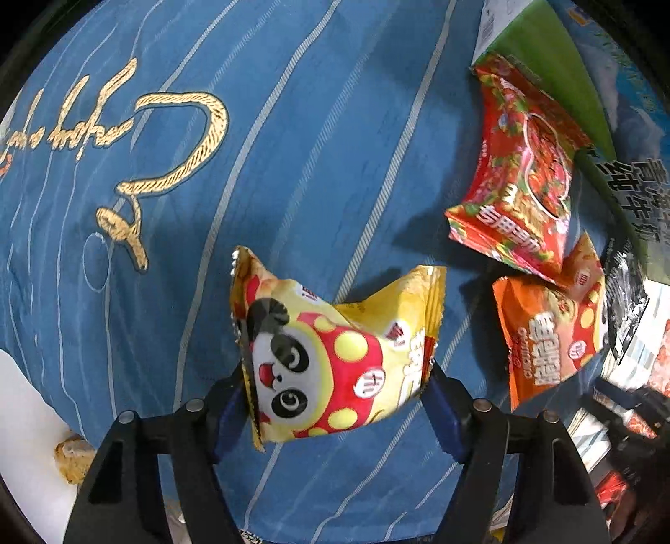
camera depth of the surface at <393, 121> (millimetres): 161
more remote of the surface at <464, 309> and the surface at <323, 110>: surface at <464, 309>
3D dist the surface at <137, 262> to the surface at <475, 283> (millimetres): 273
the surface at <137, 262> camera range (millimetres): 162
